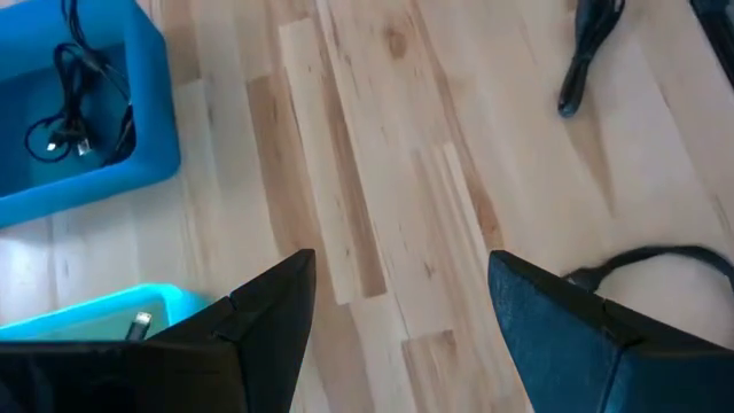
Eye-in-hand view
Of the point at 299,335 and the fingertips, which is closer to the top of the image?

the fingertips

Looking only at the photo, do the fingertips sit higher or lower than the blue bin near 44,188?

lower

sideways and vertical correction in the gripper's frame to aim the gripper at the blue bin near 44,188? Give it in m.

left 0.276 m / down 0.030 m

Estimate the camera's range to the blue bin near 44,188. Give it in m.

0.299 m

